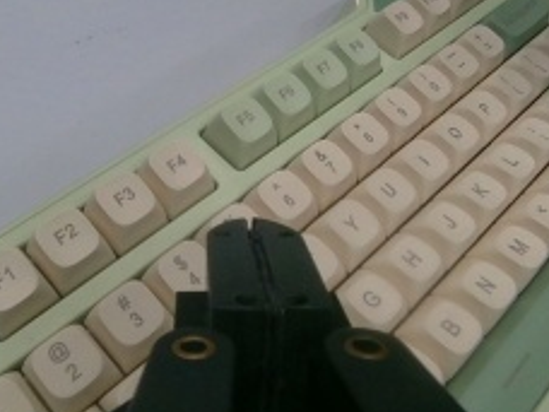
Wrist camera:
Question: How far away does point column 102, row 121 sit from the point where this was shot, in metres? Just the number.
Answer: 0.207

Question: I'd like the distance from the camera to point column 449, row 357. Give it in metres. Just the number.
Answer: 0.140

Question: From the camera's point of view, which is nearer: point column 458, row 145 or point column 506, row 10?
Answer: point column 458, row 145

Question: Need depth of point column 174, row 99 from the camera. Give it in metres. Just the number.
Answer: 0.220

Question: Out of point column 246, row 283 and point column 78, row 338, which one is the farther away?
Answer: point column 78, row 338

